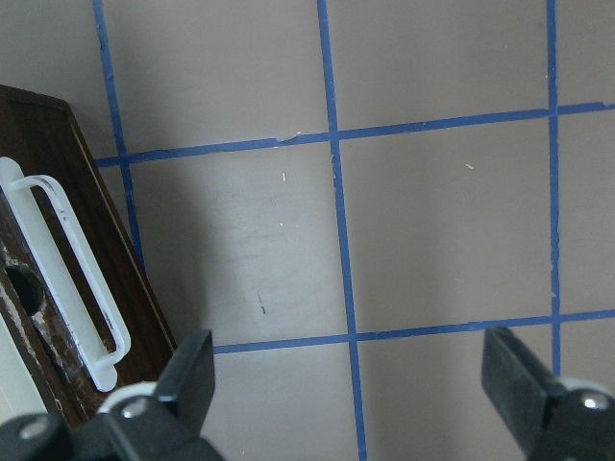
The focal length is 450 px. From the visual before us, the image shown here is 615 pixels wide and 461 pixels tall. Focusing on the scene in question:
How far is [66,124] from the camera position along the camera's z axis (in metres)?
0.479

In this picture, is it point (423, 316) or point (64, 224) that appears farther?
point (423, 316)

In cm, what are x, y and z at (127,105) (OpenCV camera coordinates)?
(-20.7, -13.7, 49.5)

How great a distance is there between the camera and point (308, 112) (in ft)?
1.614

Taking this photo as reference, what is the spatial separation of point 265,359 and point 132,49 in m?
0.382

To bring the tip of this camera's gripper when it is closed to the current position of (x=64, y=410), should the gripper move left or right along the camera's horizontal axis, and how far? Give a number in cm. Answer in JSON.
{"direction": "left", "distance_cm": 19.5}

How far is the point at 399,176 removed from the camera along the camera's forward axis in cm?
50.1

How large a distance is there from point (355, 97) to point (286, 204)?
5.46 inches

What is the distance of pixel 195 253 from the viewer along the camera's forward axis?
522 mm

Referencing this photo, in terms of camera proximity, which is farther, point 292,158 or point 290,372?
point 290,372

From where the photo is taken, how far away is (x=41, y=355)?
32.7cm

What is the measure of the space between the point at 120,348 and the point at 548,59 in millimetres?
503

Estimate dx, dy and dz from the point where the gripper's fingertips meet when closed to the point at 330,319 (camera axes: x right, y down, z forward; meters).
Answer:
(0.006, 0.068, 0.372)

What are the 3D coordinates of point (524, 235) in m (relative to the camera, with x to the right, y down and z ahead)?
(0.236, 0.008, 0.508)

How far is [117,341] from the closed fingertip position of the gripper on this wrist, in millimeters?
273

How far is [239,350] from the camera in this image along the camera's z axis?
0.541m

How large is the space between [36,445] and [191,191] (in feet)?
1.439

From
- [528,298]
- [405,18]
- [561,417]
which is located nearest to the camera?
[561,417]

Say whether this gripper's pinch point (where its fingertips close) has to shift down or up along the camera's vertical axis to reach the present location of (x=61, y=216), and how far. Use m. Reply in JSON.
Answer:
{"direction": "up", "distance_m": 0.048}

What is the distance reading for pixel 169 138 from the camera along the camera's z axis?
1.641 ft

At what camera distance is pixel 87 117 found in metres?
0.498

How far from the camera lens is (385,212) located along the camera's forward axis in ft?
1.667

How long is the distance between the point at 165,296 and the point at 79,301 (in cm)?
15.9

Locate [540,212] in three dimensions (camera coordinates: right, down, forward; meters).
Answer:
(0.252, -0.018, 0.503)

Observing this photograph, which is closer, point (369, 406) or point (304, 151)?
point (304, 151)

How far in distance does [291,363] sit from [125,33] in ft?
1.368

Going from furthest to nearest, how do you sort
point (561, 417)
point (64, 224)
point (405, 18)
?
point (405, 18)
point (64, 224)
point (561, 417)
